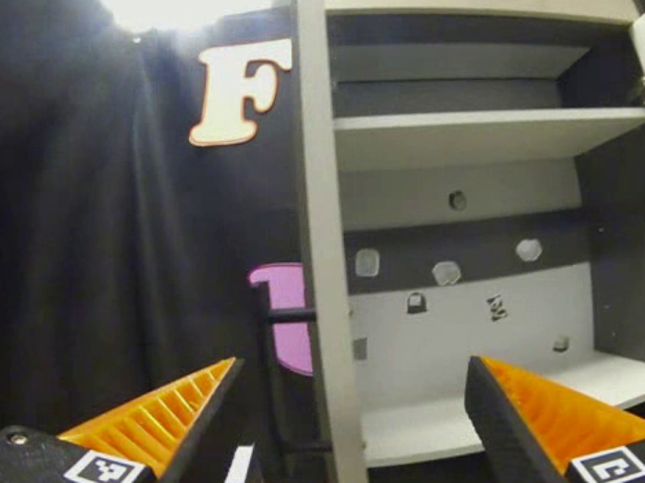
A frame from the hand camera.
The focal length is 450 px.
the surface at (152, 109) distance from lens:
79 cm
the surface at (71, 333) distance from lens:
62 cm
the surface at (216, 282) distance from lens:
75 cm
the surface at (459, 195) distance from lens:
61 cm
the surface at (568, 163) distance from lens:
59 cm
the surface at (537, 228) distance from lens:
60 cm
